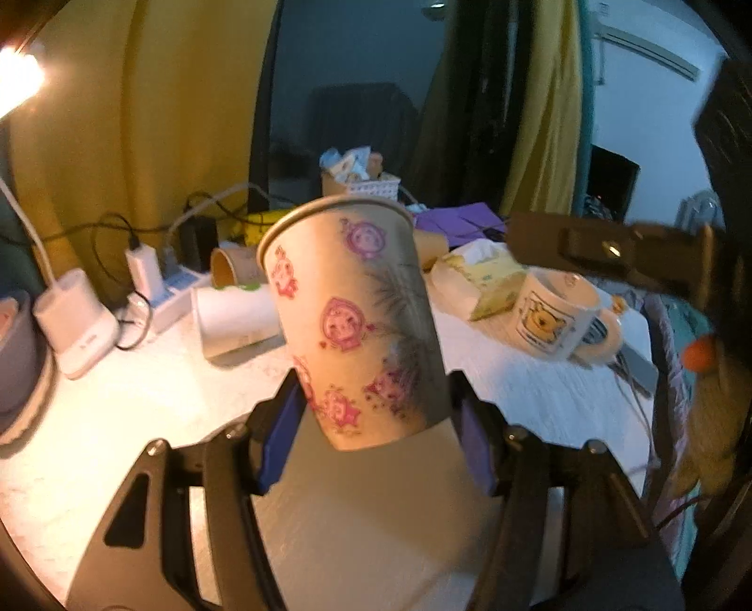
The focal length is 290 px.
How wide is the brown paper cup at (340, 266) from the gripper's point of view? approx. 5.2 cm
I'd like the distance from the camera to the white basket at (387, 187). approx. 41.9 cm
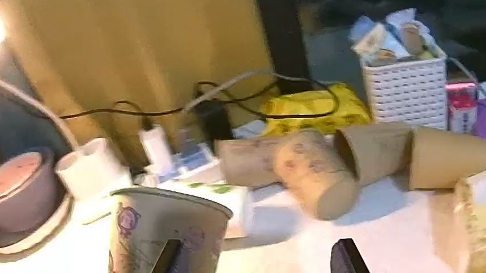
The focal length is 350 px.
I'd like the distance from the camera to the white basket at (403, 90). approx. 37.8 cm
